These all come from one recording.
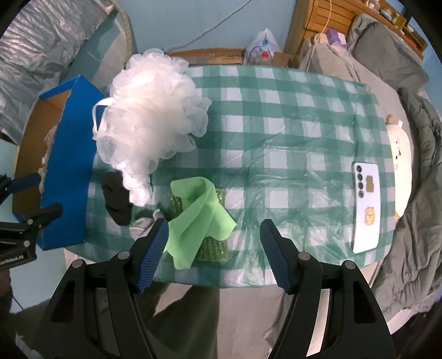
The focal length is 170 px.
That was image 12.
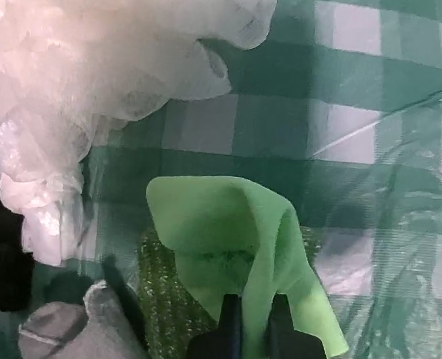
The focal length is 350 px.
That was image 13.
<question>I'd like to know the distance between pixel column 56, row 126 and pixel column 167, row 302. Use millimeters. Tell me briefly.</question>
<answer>I get 84 mm.</answer>
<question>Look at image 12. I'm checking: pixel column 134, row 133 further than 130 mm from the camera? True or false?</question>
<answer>True</answer>
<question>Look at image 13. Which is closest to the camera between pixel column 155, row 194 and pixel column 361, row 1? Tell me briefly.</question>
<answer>Pretty sure it's pixel column 155, row 194.</answer>
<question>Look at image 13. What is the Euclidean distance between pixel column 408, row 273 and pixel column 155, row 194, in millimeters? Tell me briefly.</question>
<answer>Looks like 113 mm.</answer>
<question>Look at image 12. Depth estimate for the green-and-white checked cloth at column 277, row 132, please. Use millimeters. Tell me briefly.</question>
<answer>It's 245 mm away.</answer>
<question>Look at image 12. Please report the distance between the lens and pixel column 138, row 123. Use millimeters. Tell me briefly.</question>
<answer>168 mm.</answer>
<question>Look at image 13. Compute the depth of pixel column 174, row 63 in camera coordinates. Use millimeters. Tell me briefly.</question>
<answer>Maybe 121 mm.</answer>
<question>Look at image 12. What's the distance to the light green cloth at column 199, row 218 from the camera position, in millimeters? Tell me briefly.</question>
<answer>It's roughly 211 mm from the lens.</answer>
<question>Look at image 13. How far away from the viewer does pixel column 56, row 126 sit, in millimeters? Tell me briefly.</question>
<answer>116 mm.</answer>
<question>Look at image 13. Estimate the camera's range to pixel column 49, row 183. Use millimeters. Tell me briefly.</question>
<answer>The camera is 144 mm from pixel column 49, row 183.</answer>
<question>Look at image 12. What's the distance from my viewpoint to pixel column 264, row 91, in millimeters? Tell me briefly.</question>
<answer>About 258 mm.</answer>
